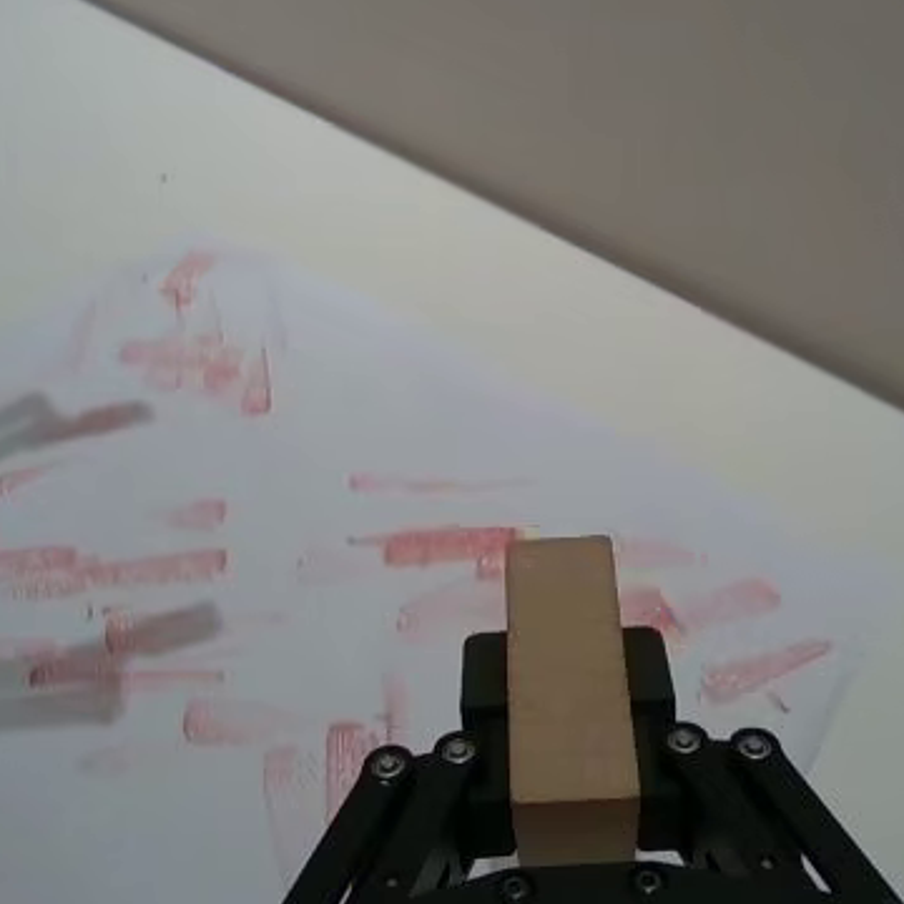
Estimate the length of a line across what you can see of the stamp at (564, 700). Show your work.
Real size ≈ 1.8 cm
Edges: (507, 704), (632, 696)
Size in pixels = √((632 − 507)² + (704 − 696)²) = 125 px
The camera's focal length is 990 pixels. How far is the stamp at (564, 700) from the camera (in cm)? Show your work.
Depth = focal length × real size ÷ size in pixels = 990 × 1.8 ÷ 125 = 14.3 cm
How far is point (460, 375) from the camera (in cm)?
34.1
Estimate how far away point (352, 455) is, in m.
0.311
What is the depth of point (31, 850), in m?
0.227
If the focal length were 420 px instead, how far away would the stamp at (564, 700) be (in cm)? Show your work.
Depth = focal length × real size ÷ size in pixels = 420 × 1.8 ÷ 125 = 6.0 cm
